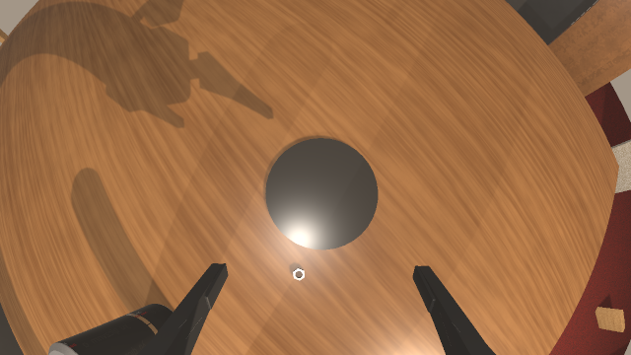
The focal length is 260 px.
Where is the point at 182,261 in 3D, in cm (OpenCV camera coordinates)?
(-12.4, 7.9, 21.1)

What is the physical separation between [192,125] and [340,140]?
150 mm

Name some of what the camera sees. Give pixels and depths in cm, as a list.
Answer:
- nut (302, 276): 21.1 cm
- can (116, 334): 11.5 cm
- coaster (321, 193): 22.8 cm

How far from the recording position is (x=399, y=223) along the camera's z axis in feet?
0.758

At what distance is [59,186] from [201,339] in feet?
0.856

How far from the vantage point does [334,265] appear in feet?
0.721

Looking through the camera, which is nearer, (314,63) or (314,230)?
(314,230)

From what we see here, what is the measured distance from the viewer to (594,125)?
0.293 meters

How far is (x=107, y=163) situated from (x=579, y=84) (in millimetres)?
1585

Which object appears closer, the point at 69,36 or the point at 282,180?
the point at 282,180

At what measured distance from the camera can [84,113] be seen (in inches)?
9.21

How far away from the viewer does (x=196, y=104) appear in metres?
0.244

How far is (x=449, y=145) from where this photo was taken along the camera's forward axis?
0.826ft

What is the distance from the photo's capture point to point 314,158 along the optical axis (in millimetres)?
235

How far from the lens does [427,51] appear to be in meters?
0.278

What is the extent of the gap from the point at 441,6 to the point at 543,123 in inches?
9.38

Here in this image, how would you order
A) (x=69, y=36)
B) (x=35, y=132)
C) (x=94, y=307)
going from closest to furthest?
(x=94, y=307) → (x=35, y=132) → (x=69, y=36)

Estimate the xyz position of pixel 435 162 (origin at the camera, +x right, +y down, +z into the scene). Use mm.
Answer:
(124, -16, 246)
